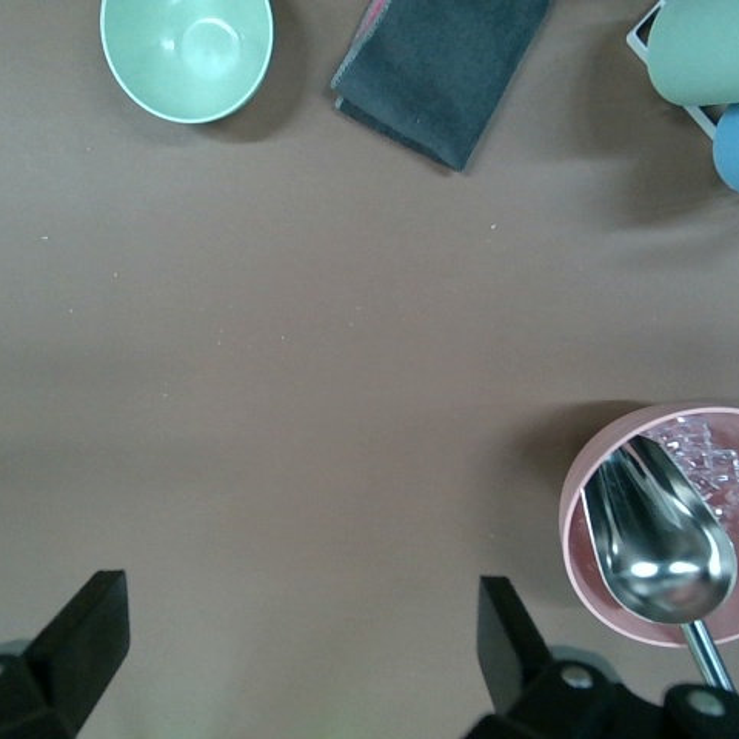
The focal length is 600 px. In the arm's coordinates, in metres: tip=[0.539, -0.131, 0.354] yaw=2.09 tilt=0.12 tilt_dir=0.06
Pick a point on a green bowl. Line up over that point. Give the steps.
Green bowl: at (191, 60)
Spot straight below the gripper: (352, 349)
Offset right in the picture ≈ -0.118 m
Offset up in the picture ≈ 0.226 m
Picture right, in the arm's axes = (cos(yaw), sin(yaw)) = (cos(2.09), sin(2.09)) = (-0.496, 0.868)
Picture up, in the arm's axes = (-sin(yaw), cos(yaw)) = (-0.868, -0.496)
Move = offset right × picture right + offset up × picture up = -0.118 × (-0.496, 0.868) + 0.226 × (-0.868, -0.496) = (-0.138, -0.215) m
New position = tip + move = (0.539, -0.131) + (-0.138, -0.215) = (0.401, -0.346) m
Length of the move = √((-0.138)² + (-0.215)²) = 0.255 m
Already lined up (within 0.02 m)? 0.255 ≥ 0.02, so no
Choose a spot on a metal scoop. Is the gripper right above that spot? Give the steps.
Metal scoop: at (667, 558)
Spot straight below the gripper: (352, 349)
Offset right in the picture ≈ 0.240 m
Offset up in the picture ≈ -0.146 m
Picture right, in the arm's axes = (cos(yaw), sin(yaw)) = (cos(2.09), sin(2.09)) = (-0.496, 0.868)
Picture up, in the arm's axes = (-sin(yaw), cos(yaw)) = (-0.868, -0.496)
Move = offset right × picture right + offset up × picture up = 0.240 × (-0.496, 0.868) + (-0.146) × (-0.868, -0.496) = (0.008, 0.281) m
New position = tip + move = (0.539, -0.131) + (0.008, 0.281) = (0.547, 0.150) m
Length of the move = √(0.008² + 0.281²) = 0.281 m
Lined up (within 0.02 m)? 0.281 ≥ 0.02, so no
